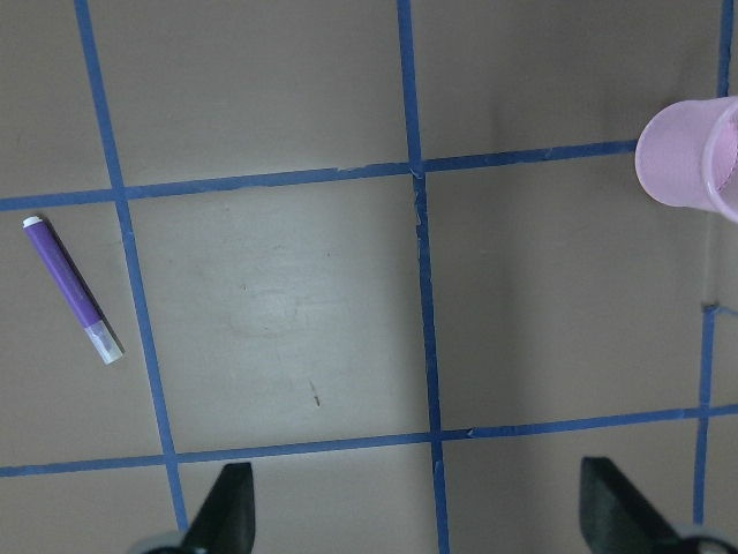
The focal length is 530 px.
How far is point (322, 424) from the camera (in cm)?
48.0
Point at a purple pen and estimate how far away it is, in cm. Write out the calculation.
Position in the image: (47, 247)
Edges: (29, 217), (114, 361)
Size in the image = √((114 - 29)² + (361 - 217)²) = 167 px
Physical size ≈ 13.4 cm
Distance from the camera = focal length · physical size / size in the image = 530 · 13.4 / 167 = 42.5 cm
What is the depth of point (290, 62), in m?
0.409
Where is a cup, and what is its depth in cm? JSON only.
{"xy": [687, 144], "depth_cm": 35.4}
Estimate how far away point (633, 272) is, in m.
0.448
